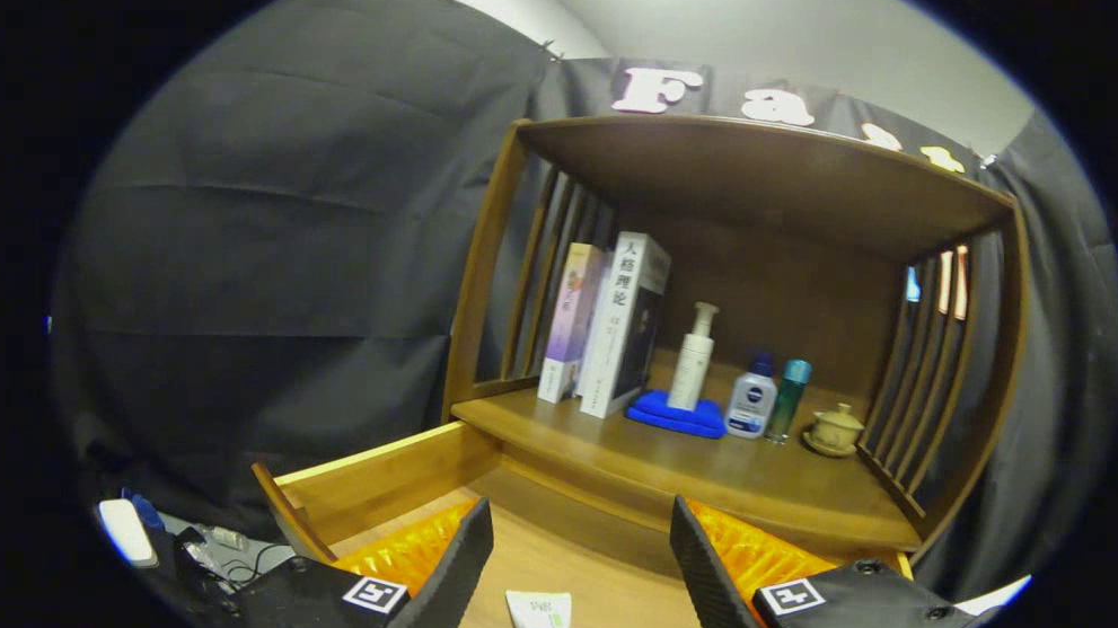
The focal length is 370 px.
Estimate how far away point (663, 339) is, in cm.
63.9
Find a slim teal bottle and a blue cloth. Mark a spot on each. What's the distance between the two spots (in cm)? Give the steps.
Slim teal bottle: at (795, 370), depth ≈ 45.9 cm
Blue cloth: at (701, 421), depth ≈ 46.5 cm
Gap across the image ≈ 15.9 cm
Depth gap = 46.5 - 45.9 = 0.6 cm
Distance = √(gap across the image² + depth gap²) = √(15.9² + 0.6²) = 15.9 cm
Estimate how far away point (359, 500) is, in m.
0.28
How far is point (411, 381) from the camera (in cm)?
86.5
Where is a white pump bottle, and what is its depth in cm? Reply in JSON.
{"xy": [696, 351], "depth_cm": 51.8}
